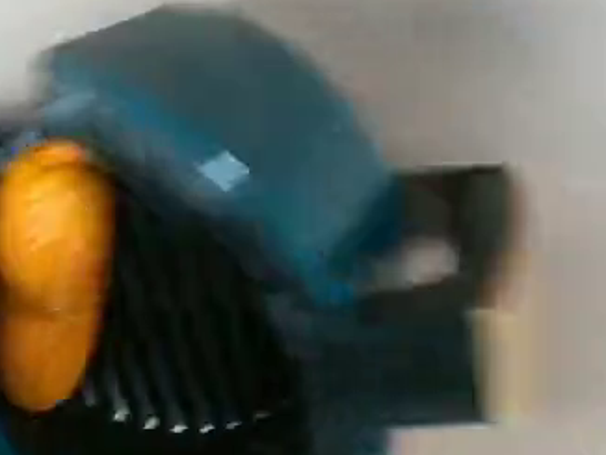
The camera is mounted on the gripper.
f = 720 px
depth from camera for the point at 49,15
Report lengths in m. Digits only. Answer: 0.309
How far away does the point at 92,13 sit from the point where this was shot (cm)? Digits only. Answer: 30.4
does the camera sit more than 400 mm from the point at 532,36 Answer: no
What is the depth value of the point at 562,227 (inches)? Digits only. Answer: 11.6
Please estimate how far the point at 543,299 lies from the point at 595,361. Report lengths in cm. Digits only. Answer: 3.7
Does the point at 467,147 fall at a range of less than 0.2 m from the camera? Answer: no
